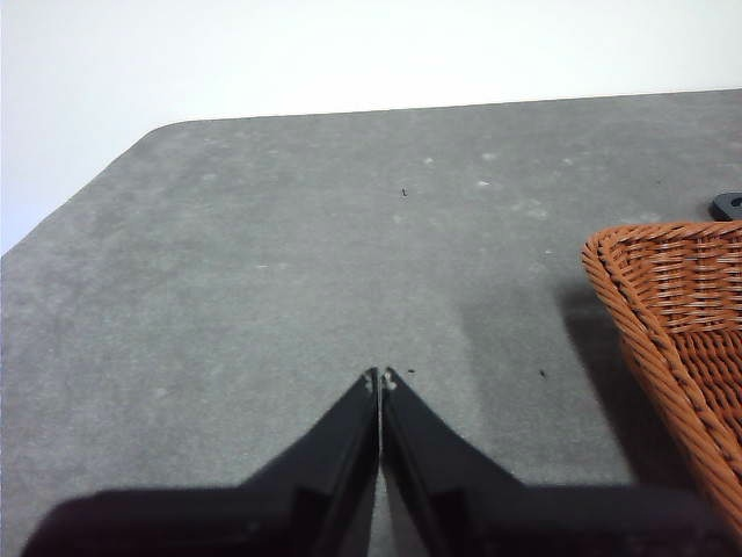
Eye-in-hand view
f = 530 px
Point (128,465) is 0.0 centimeters above the tabletop.
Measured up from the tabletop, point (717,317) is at 1.7 centimeters.
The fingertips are 11.6 centimeters off the tabletop.
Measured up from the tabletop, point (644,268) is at 4.6 centimeters.
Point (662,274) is 4.1 centimeters above the tabletop.
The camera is 21.1 centimeters above the tabletop.
